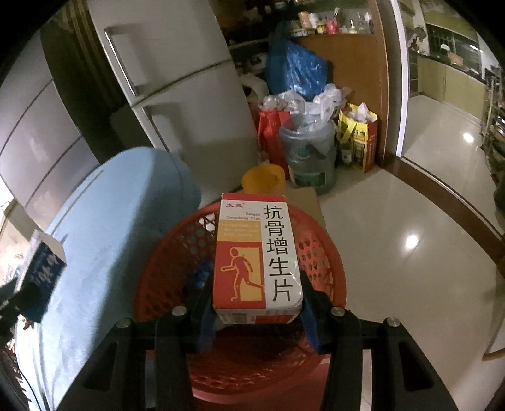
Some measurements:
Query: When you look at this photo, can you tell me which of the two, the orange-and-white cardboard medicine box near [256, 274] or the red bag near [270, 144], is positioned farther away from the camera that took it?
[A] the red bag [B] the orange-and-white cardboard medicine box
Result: [A] the red bag
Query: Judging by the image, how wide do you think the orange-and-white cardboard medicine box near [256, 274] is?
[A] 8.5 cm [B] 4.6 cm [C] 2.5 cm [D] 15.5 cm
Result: [B] 4.6 cm
